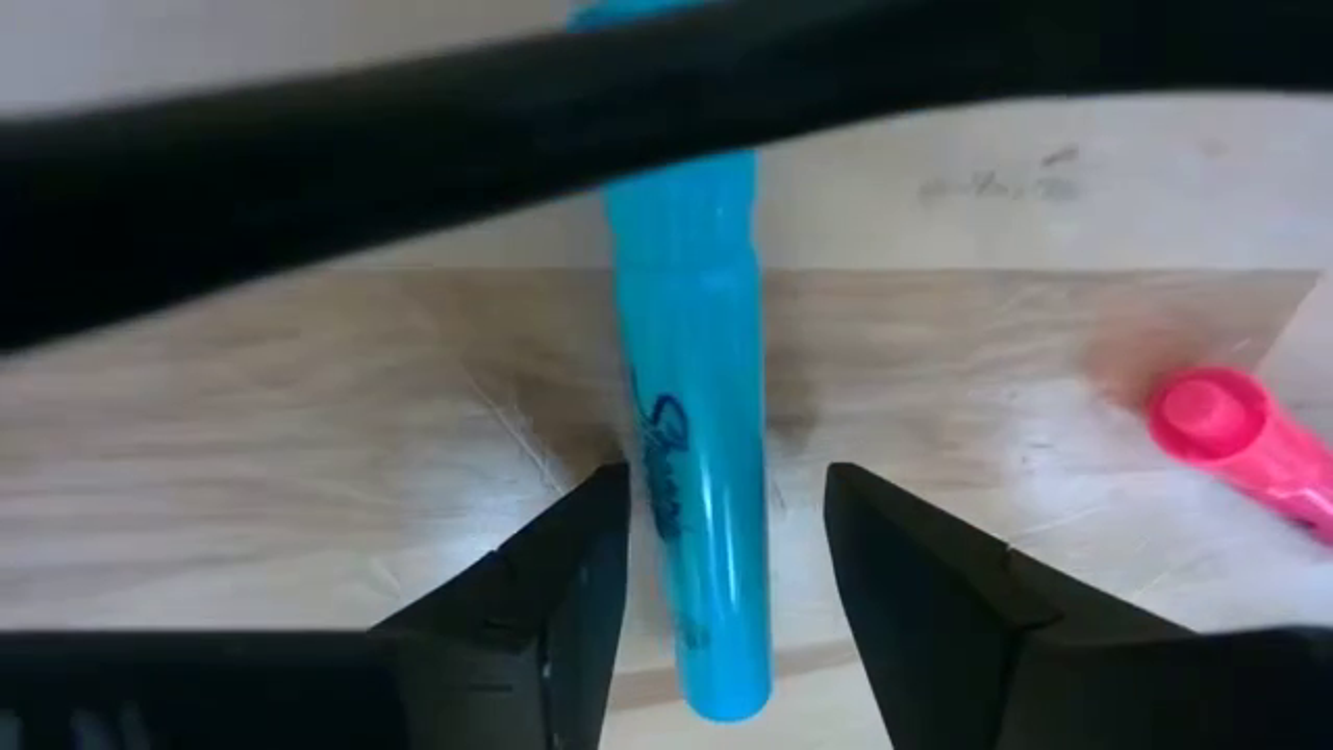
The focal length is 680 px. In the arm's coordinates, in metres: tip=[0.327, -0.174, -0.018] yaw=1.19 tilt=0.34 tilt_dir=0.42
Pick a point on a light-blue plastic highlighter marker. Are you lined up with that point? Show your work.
Light-blue plastic highlighter marker: pixel (698, 519)
Going straight down, the gripper lands at: (733, 499)
Gap right in the picture ≈ -0.008 m
Gap up in the picture ≈ 0.007 m (measured parallel to the ground, though from here the point appears below the landing spot)
Picture right, in the arm's axes = (cos(yaw), sin(yaw)) = (cos(1.19), sin(1.19)) = (0.372, 0.928)
Picture up, in the arm's axes = (-sin(yaw), cos(yaw)) = (-0.928, 0.372)
Move = gap right × picture right + gap up × picture up = -0.008 × (0.372, 0.928) + 0.007 × (-0.928, 0.372) = (-0.009, -0.005) m
New position = tip + move = (0.327, -0.174) + (-0.009, -0.005) = (0.318, -0.179) m
Length of the move = √((-0.009)² + (-0.005)²) = 0.010 m
Lined up (within 0.02 m)? 0.010 < 0.02, so yes
